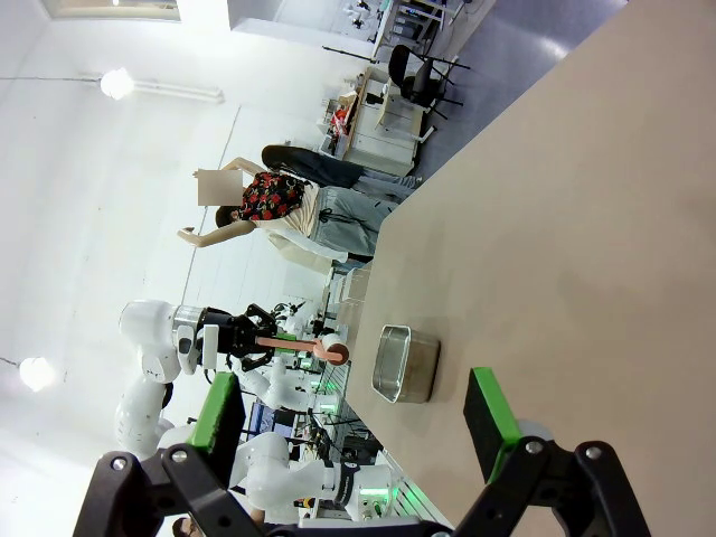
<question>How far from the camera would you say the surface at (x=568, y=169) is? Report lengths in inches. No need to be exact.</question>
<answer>~16 inches</answer>
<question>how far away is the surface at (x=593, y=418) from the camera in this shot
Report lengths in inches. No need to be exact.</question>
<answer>~11 inches</answer>
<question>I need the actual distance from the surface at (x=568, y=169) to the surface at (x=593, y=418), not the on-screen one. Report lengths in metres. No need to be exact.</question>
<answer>~0.26 metres</answer>
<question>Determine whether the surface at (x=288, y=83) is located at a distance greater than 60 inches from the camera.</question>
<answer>yes</answer>
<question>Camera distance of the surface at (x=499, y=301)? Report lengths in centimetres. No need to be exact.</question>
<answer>~49 centimetres</answer>
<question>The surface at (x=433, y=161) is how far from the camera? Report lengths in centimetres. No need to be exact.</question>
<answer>~357 centimetres</answer>
